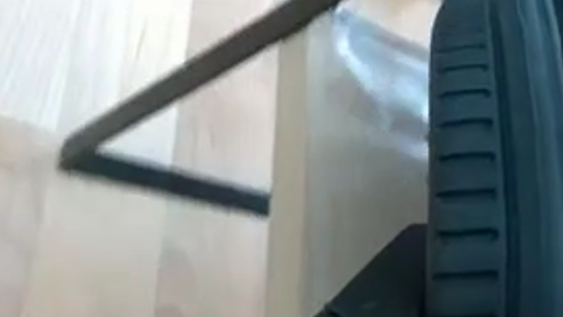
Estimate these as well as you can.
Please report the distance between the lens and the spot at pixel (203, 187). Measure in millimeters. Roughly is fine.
318 mm, roughly.
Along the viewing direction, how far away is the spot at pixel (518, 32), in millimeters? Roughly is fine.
Somewhere near 90 mm.
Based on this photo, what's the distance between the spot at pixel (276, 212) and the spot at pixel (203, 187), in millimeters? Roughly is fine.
That's roughly 161 mm.
